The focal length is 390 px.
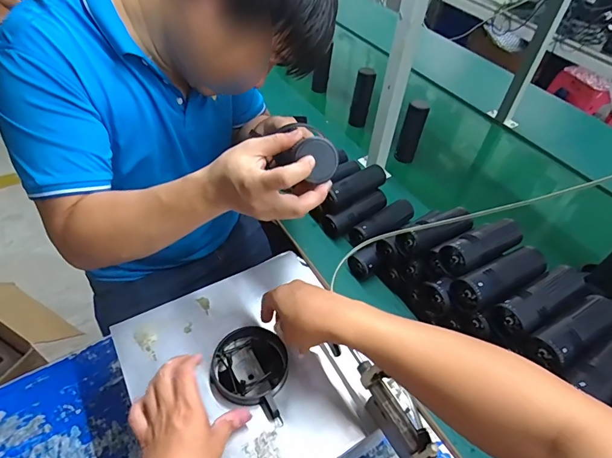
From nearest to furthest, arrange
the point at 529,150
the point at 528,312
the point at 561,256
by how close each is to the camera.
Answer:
the point at 528,312, the point at 561,256, the point at 529,150

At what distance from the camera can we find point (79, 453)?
0.59 meters

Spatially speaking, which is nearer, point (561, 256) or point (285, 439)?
point (285, 439)

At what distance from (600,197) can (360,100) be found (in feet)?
2.61

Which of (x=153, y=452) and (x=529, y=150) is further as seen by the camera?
(x=529, y=150)

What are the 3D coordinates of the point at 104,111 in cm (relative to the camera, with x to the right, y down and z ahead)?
(-28.8, -16.9, 55.6)

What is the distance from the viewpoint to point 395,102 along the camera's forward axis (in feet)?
2.97

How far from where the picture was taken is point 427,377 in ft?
1.23

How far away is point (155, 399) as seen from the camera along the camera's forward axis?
442mm

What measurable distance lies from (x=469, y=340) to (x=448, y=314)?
0.32 meters

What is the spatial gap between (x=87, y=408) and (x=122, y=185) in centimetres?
36.5

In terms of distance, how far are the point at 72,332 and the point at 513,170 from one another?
61.43 inches

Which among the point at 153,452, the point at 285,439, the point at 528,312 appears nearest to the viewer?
the point at 153,452

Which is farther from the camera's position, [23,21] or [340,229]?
[340,229]

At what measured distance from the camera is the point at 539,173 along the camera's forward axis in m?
1.27

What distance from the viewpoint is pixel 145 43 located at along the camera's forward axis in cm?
57.9

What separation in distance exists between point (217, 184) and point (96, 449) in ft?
1.51

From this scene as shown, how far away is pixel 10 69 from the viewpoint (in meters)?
0.49

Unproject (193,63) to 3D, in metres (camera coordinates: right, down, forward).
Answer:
(-0.167, -0.246, 0.576)

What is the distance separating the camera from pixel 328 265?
34.19 inches

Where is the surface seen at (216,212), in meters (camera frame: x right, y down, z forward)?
(-0.114, -0.021, 0.499)

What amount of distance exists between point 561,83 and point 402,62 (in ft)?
5.92

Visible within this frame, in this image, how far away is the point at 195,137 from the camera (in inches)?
28.60
